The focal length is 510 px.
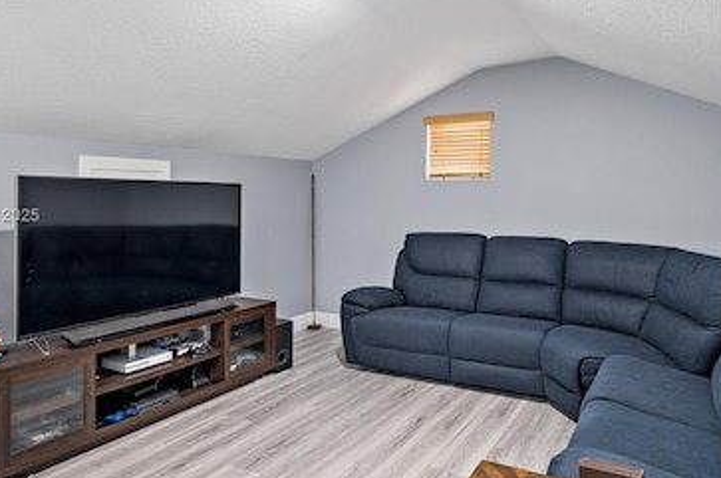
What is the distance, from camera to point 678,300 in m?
3.01

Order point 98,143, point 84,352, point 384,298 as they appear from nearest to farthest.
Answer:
point 84,352
point 98,143
point 384,298

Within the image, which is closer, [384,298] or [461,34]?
[461,34]

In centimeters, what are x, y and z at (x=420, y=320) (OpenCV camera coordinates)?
(48, 61, 392)

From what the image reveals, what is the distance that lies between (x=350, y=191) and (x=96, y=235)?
2729 mm

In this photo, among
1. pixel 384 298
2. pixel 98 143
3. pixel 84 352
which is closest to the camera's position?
pixel 84 352

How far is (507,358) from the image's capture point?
3.53 metres

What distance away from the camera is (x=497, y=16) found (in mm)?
3357

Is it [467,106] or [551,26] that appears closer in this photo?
[551,26]

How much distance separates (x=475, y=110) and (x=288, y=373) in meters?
2.88

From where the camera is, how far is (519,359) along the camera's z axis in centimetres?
348

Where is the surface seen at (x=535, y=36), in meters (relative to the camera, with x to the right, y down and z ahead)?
(1.35, -1.55, 3.72)

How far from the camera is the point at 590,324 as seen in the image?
3.67m

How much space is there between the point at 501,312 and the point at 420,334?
2.34ft

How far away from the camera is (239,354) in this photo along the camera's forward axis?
13.3ft

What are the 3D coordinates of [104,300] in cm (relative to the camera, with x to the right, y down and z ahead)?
(-149, 36, 328)

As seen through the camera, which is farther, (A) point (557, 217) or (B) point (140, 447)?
(A) point (557, 217)

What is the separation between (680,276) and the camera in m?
3.07

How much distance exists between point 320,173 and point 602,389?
153 inches

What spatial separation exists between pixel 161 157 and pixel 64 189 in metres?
1.07

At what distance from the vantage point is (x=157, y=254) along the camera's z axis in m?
3.61

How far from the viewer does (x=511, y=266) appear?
411 centimetres

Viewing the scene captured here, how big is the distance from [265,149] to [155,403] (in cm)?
242
